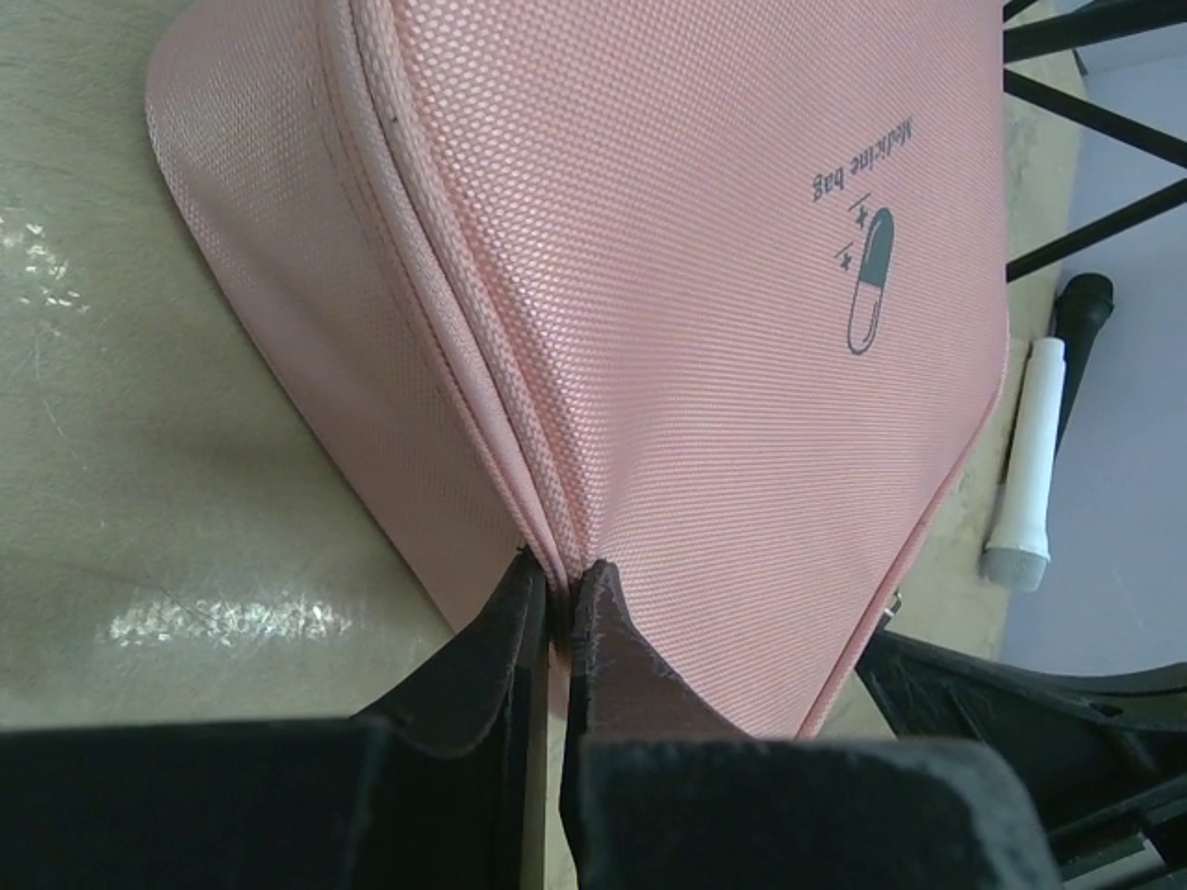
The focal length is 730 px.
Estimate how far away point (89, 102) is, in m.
0.148
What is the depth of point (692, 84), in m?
0.131
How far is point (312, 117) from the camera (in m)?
0.111
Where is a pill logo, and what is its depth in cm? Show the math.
Location: (880, 236)
Endpoints: (856, 355), (886, 207)
Size in pixels = √((886 − 856)² + (355 − 207)²) = 151 px
Actual size ≈ 4.0 cm
Distance from the camera = focal length × actual size / size in pixels = 730 × 4.0 / 151 = 19.3 cm
